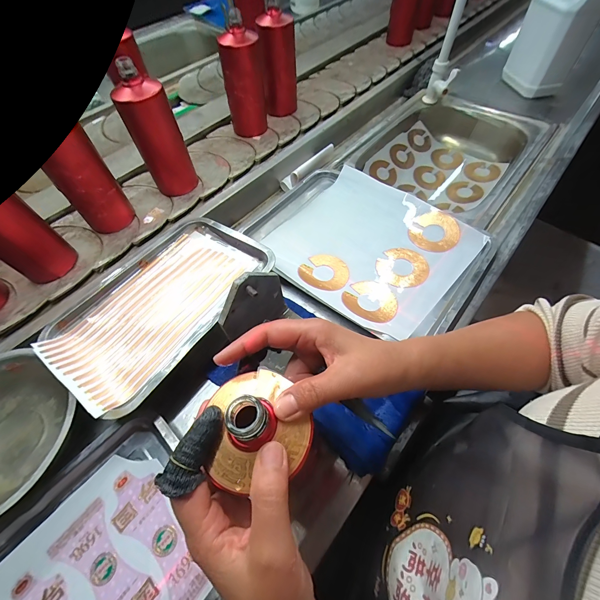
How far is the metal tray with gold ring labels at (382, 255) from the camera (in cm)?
50.9
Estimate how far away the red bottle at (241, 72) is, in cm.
63.4
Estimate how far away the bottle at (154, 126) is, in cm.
53.2
